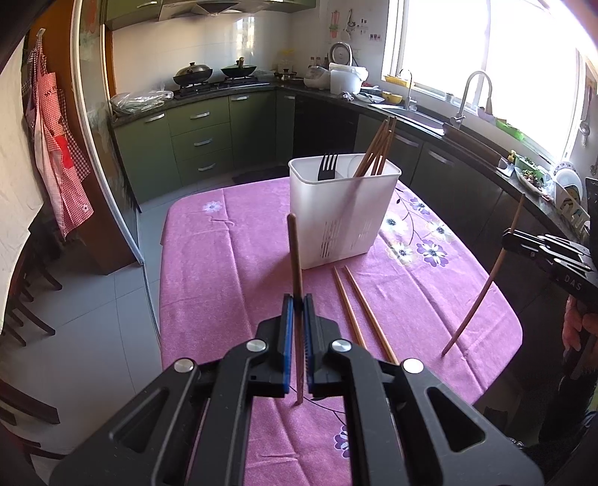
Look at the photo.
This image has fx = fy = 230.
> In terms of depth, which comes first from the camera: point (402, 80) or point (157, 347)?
point (157, 347)
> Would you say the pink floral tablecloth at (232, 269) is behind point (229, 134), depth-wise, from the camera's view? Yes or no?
no
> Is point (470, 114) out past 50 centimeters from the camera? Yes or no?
yes
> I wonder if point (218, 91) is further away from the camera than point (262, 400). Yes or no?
yes
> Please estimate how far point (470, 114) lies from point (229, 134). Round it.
172 centimeters
